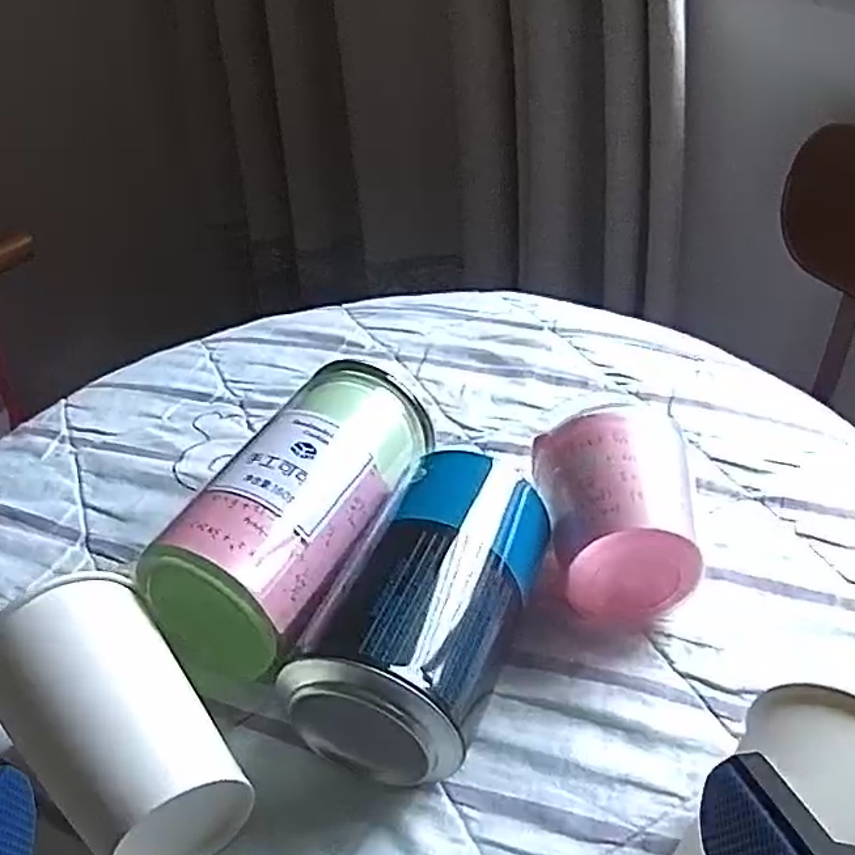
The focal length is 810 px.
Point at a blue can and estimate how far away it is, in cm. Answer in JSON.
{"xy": [390, 680], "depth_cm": 23.2}
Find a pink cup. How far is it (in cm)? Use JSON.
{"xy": [616, 478], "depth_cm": 29.4}
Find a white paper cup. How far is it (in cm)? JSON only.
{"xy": [77, 673], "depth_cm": 23.8}
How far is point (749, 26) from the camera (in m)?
0.680
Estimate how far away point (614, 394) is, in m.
0.427
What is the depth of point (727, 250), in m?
0.851
